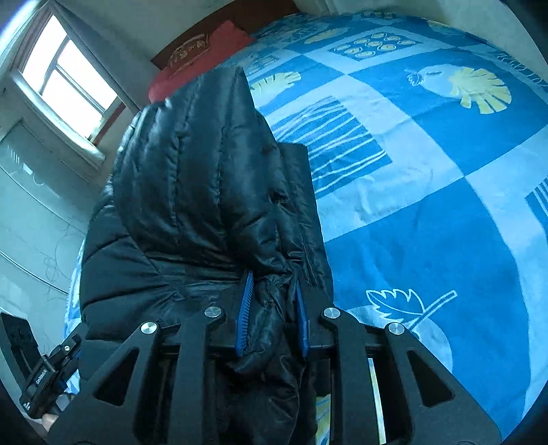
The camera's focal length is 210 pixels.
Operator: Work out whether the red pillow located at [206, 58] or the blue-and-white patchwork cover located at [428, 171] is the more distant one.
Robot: the red pillow
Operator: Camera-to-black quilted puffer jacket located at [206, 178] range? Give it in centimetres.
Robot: 12.3 cm
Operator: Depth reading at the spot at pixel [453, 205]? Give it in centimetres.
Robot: 9.9 cm
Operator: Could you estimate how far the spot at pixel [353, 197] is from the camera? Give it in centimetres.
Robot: 14.4 cm
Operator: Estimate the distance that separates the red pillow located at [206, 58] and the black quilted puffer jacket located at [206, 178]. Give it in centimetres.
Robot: 127.5 cm
